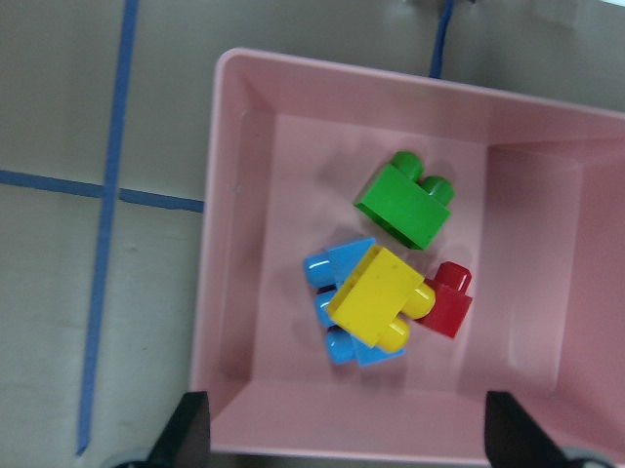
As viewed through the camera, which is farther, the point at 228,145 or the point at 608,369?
the point at 608,369

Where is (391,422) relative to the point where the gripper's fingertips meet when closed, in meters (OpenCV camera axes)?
(0.043, 0.078, 0.167)

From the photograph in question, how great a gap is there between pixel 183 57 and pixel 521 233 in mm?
321

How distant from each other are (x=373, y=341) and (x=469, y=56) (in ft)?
0.84

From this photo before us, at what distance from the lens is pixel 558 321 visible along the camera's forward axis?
40.4cm

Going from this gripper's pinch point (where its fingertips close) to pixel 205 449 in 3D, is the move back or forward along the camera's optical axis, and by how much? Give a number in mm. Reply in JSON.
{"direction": "back", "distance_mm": 19}

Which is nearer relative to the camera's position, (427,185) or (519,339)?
(427,185)

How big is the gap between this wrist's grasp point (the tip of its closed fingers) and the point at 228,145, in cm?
20.1

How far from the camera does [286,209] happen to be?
37.1 centimetres

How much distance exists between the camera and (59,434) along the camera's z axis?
14.06 inches

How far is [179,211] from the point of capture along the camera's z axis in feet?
1.19

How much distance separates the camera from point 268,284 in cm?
37.1

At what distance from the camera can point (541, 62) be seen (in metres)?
0.40

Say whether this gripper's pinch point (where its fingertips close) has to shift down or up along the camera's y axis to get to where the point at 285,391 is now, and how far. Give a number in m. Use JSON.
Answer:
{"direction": "down", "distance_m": 0.067}

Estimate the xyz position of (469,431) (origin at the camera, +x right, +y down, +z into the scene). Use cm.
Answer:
(11.1, 14.2, 32.7)

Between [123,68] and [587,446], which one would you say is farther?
[123,68]

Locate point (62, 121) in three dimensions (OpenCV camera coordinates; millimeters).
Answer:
(-194, -88, 348)

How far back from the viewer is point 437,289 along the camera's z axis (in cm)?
35.7

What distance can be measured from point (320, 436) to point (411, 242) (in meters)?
0.16

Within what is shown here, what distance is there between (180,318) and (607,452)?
0.33 metres

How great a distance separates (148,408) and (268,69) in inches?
10.92

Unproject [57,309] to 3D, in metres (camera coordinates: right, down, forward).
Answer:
(-0.201, 0.058, 0.353)

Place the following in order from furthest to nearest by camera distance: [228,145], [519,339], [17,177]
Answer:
[519,339] > [17,177] > [228,145]

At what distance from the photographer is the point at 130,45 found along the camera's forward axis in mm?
353

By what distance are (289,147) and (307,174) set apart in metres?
0.03

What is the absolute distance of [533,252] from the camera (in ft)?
1.31

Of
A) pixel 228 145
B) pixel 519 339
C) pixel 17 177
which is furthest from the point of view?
pixel 519 339
